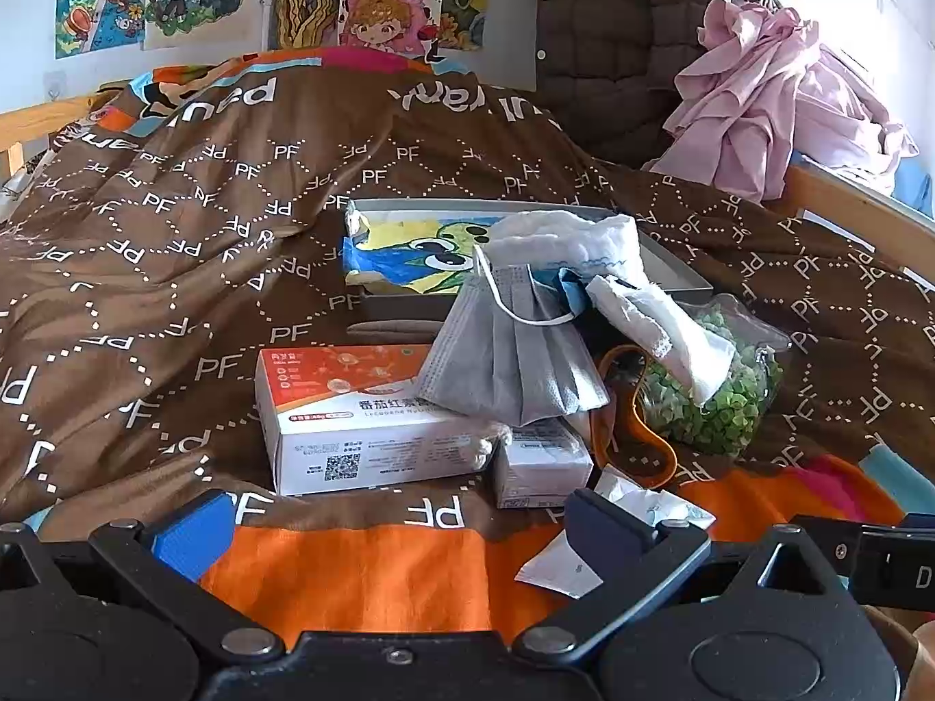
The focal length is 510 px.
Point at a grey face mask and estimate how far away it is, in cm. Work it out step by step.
Location: (509, 357)
Edges: (447, 318), (608, 396)
Size in the image = √((608 - 447)² + (396 - 318)²) = 179 px
Actual size ≈ 10.6 cm
Depth = focal length × actual size / size in the image = 510 × 10.6 / 179 = 30.2 cm
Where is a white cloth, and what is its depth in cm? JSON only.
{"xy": [696, 357], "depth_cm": 28.0}
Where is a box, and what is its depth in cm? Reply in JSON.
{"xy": [544, 462], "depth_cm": 28.1}
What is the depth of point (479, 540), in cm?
25.2
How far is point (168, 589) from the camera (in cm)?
6.9
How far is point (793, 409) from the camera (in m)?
0.341
